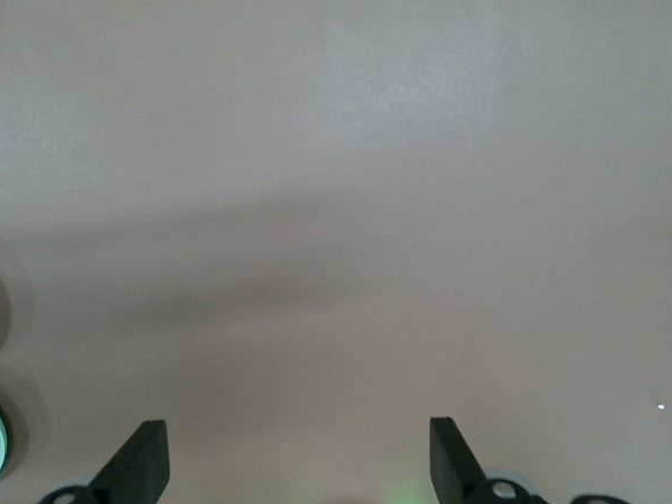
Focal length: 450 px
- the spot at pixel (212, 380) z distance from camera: 62.4 cm.
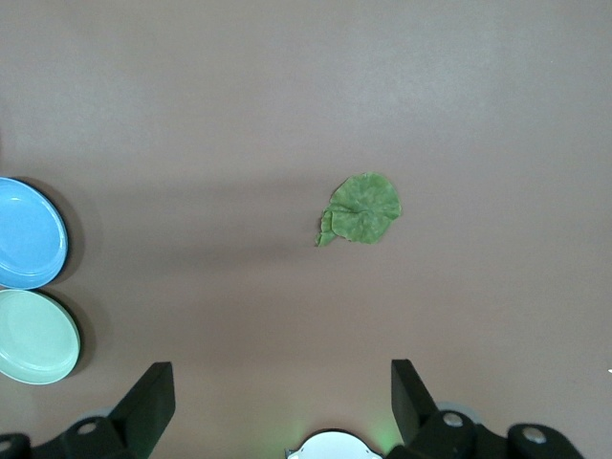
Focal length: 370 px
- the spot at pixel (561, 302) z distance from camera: 59.9 cm.
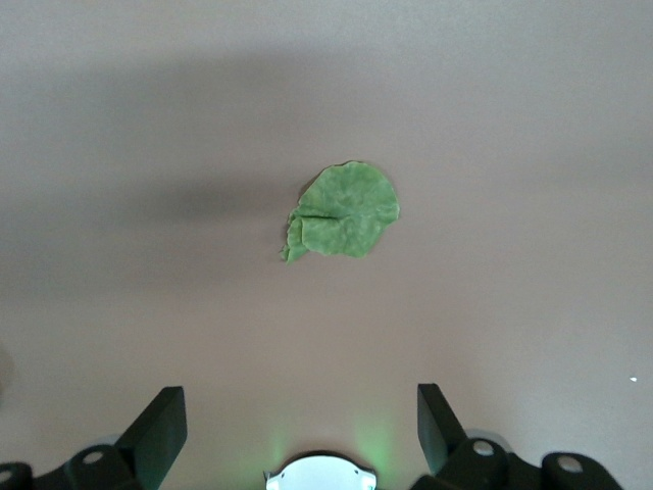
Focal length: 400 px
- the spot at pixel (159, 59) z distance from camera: 36.1 cm.
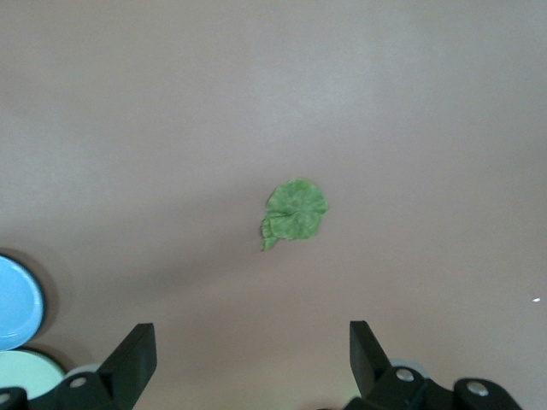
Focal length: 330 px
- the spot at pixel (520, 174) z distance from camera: 59.4 cm.
